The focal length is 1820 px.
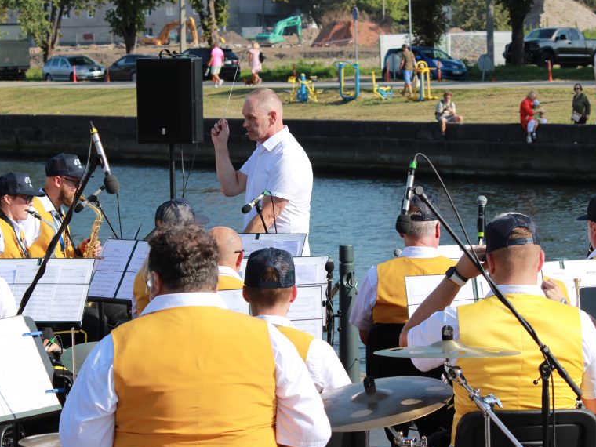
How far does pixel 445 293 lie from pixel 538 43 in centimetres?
5837

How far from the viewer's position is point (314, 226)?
32.8 m

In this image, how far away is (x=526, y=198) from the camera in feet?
122

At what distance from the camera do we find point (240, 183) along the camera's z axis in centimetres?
1327

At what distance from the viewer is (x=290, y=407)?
5.71m

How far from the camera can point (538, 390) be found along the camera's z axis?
6871 millimetres

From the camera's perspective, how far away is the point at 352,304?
12325 mm

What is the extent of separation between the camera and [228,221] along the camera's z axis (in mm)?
33933

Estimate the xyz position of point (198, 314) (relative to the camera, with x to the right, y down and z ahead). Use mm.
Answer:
(-305, 279, 5558)

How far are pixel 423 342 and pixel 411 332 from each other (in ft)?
0.51

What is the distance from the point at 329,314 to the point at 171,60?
20.2ft

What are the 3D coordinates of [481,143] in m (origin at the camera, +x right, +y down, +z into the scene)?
(4.13, -1.81, 41.02)

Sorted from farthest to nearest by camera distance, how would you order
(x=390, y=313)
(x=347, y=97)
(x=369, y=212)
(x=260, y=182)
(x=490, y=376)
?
1. (x=347, y=97)
2. (x=369, y=212)
3. (x=260, y=182)
4. (x=390, y=313)
5. (x=490, y=376)

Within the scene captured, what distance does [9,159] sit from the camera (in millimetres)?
53610

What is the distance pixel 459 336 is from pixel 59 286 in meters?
4.19

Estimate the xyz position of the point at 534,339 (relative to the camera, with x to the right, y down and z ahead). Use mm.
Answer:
(841, 414, 6474)

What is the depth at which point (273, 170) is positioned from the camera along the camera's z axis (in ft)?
40.7

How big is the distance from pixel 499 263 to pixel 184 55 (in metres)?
10.3

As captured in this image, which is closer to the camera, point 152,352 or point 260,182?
point 152,352

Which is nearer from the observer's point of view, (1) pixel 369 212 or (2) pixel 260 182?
(2) pixel 260 182

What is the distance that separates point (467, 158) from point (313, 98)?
1379 centimetres

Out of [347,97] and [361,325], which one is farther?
[347,97]

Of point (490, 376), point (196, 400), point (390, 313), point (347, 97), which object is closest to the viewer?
point (196, 400)
